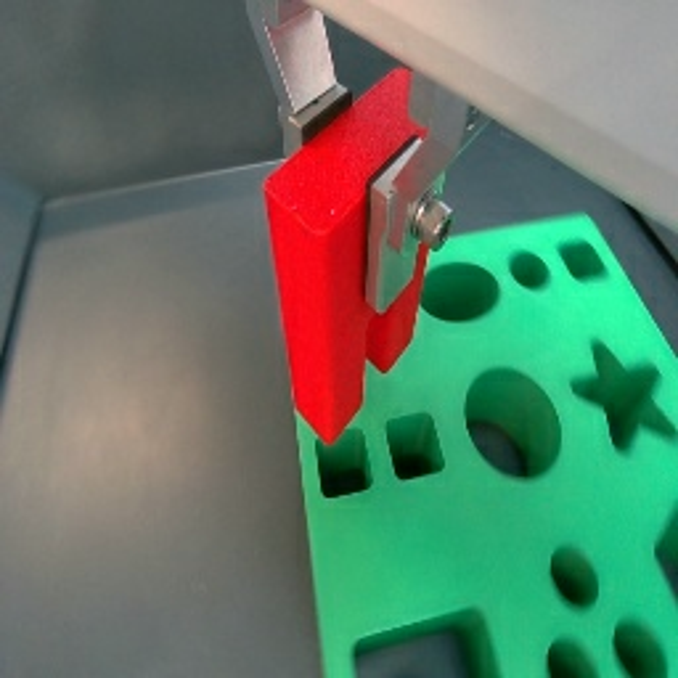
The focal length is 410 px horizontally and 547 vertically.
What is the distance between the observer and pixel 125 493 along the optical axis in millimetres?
261

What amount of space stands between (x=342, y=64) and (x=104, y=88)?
7.99 inches

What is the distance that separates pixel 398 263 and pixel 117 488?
0.736ft

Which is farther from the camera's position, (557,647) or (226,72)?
(226,72)

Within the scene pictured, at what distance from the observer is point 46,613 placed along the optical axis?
0.23 meters

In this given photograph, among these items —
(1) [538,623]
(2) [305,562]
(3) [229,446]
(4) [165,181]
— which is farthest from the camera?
(4) [165,181]

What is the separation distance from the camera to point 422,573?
0.19m

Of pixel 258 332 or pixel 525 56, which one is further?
pixel 258 332

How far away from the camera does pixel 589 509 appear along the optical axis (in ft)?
0.68

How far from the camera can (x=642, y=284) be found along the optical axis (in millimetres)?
336

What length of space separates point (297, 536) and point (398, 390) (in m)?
0.09

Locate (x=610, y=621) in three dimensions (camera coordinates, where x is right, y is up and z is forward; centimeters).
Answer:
(12.5, -9.5, 18.4)

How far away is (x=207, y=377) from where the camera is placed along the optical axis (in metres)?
0.30

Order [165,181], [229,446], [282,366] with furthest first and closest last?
[165,181] > [282,366] > [229,446]

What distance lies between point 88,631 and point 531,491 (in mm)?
245

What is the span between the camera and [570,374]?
24.1 cm

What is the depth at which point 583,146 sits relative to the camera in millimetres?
64

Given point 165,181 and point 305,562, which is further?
point 165,181

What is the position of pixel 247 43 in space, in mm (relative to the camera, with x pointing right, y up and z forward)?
(-70, 185, 343)

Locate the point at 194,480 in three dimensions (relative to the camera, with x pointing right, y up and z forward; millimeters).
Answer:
(-88, -69, 265)

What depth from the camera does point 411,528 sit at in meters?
0.20

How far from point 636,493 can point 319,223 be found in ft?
0.67

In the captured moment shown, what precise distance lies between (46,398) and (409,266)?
0.922 ft
